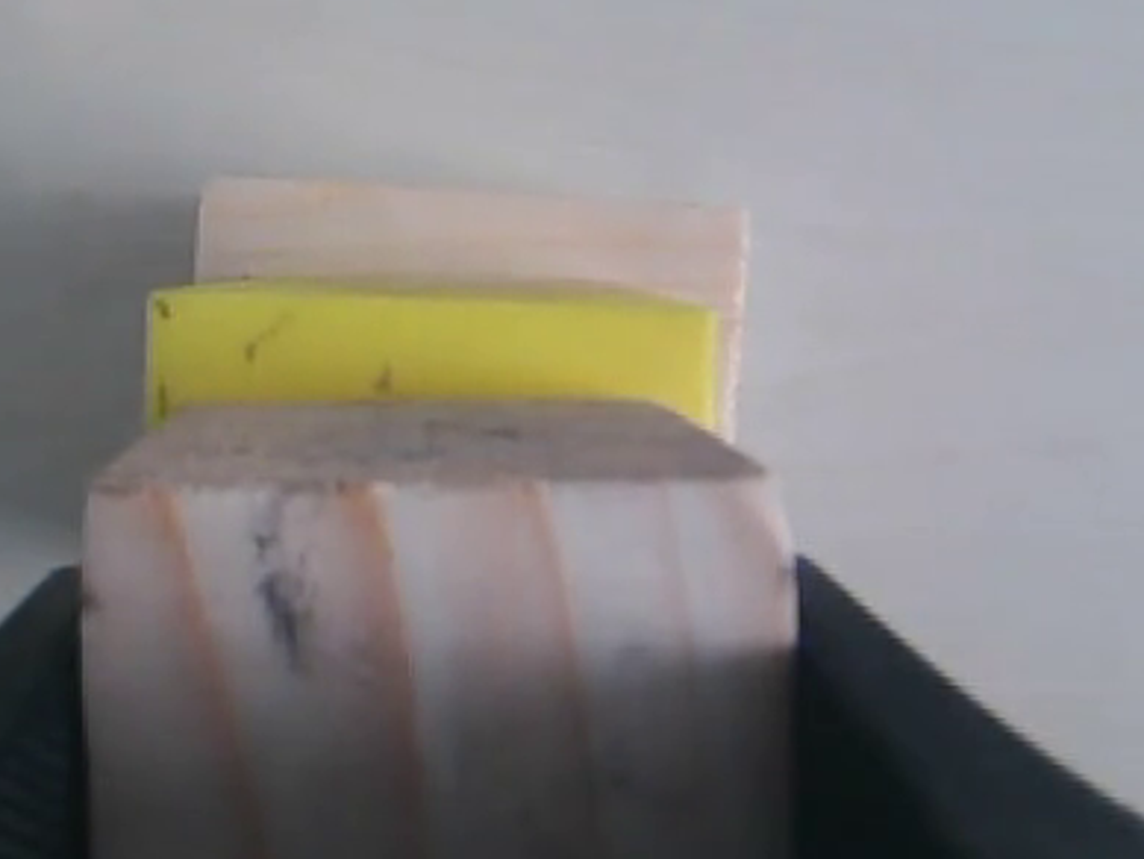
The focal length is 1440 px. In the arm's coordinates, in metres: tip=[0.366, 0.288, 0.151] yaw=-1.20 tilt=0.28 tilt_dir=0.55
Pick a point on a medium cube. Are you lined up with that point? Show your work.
Medium cube: at (439, 736)
Where the gripper would land: (431, 675)
Offset right in the image ≈ 0.001 m
Offset up in the image ≈ 0.004 m
Image right, in the arm's axes = (cos(yaw), sin(yaw)) = (cos(-1.20), sin(-1.20)) = (0.362, -0.932)
Image up, in the arm's axes = (-sin(yaw), cos(yaw)) = (0.932, 0.362)
Move = offset right × image right + offset up × image up = 0.001 × (0.362, -0.932) + 0.004 × (0.932, 0.362) = (0.004, 0.001) m
Target = tip + move = (0.366, 0.288) + (0.004, 0.001) = (0.370, 0.289) m
Length of the move = √(0.004² + 0.001²) = 0.004 m
Lined up (within 0.02 m)? 0.004 < 0.02, so yes
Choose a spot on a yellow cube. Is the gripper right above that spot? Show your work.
Yellow cube: at (424, 357)
Where the gripper would land: (431, 675)
Offset right in the image ≈ -0.002 m
Offset up in the image ≈ 0.022 m
Image right, in the arm's axes = (cos(yaw), sin(yaw)) = (cos(-1.20), sin(-1.20)) = (0.362, -0.932)
Image up, in the arm's axes = (-sin(yaw), cos(yaw)) = (0.932, 0.362)
Move = offset right × image right + offset up × image up = -0.002 × (0.362, -0.932) + 0.022 × (0.932, 0.362) = (0.020, 0.010) m
Target = tip + move = (0.366, 0.288) + (0.020, 0.010) = (0.386, 0.298) m
Length of the move = √(0.020² + 0.010²) = 0.022 m
Lined up (within 0.02 m)? 0.022 ≥ 0.02, so no
